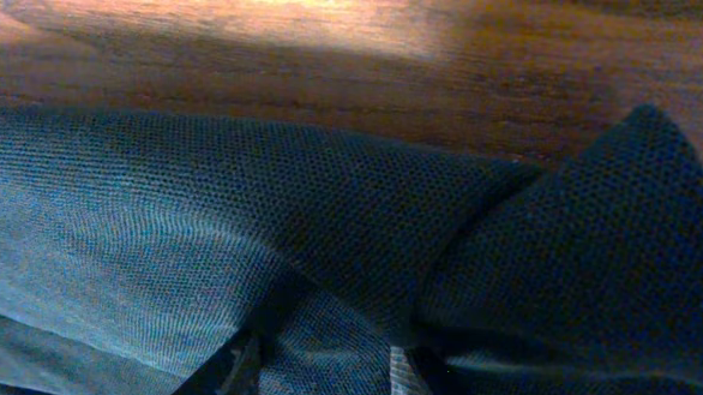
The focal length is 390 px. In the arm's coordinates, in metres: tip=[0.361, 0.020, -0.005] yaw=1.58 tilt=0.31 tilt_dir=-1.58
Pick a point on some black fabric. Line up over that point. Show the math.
Black fabric: pixel (149, 226)
Spot straight below the gripper: (327, 357)
Offset right in the picture ≈ -0.035 m
Offset up in the picture ≈ 0.035 m
Picture right, in the arm's axes = (cos(yaw), sin(yaw)) = (cos(1.58), sin(1.58)) = (-0.009, 1.000)
Picture up, in the arm's axes = (-sin(yaw), cos(yaw)) = (-1.000, -0.009)
Move = offset right * picture right + offset up * picture up = -0.035 * (-0.009, 1.000) + 0.035 * (-1.000, -0.009) = (-0.035, -0.035) m
Target = tip + move = (0.361, 0.020) + (-0.035, -0.035) = (0.326, -0.015) m
Distance to move = sqrt((-0.035)^2 + (-0.035)^2) = 0.049 m
Lined up already (within 0.02 m)? 0.049 >= 0.02, so no
